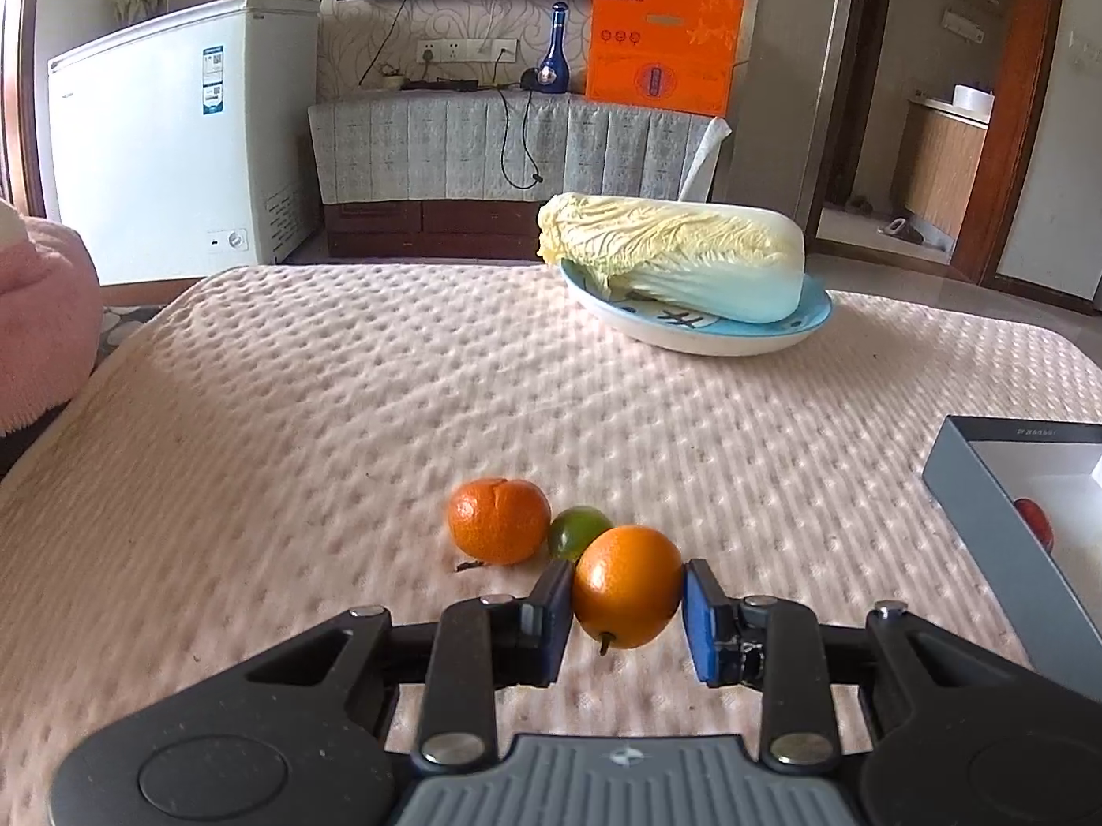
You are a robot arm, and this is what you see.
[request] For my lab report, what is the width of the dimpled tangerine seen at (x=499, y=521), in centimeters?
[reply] Approximately 4.0 centimeters
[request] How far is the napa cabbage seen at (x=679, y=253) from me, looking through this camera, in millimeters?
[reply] Approximately 384 millimeters
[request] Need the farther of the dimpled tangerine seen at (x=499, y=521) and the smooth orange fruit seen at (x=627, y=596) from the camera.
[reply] The dimpled tangerine
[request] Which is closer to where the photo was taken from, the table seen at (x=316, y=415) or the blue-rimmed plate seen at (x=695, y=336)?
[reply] The table
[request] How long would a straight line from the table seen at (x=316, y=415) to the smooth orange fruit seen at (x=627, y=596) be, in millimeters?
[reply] Approximately 235 millimeters
